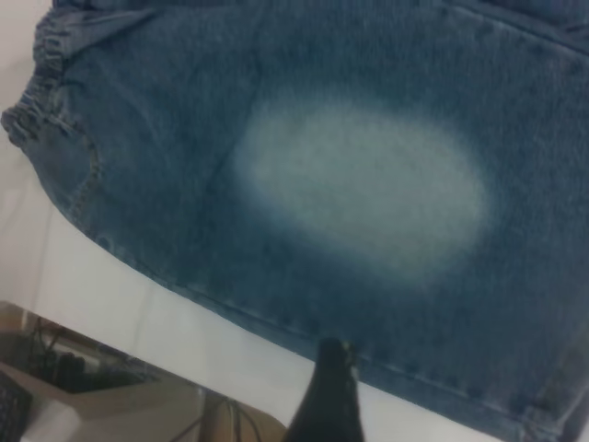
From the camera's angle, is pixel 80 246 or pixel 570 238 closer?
pixel 570 238

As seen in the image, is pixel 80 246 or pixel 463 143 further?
pixel 80 246

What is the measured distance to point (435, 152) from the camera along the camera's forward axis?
13.07 inches

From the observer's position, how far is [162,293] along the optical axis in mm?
430

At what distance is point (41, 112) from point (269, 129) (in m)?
0.238

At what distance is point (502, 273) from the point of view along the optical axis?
1.001 ft

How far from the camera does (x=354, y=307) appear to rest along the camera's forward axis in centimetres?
34.6

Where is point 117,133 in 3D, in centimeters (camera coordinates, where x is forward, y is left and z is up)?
(45.8, 14.0, 7.6)

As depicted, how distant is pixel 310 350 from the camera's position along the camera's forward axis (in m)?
0.356

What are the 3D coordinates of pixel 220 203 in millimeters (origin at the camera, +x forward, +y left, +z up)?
(406, 50, 16)

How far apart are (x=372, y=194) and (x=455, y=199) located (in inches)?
2.02

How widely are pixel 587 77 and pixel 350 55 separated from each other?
5.53 inches

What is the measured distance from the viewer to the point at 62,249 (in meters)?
0.495

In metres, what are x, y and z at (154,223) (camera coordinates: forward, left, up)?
(0.435, 0.105, 0.002)

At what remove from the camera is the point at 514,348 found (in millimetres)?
296

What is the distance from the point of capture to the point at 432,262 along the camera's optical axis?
1.068ft

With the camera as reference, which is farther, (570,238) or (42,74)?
(42,74)

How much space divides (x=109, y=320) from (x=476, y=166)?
1.011ft

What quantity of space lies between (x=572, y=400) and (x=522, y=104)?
15.7cm

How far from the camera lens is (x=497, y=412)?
0.966 feet
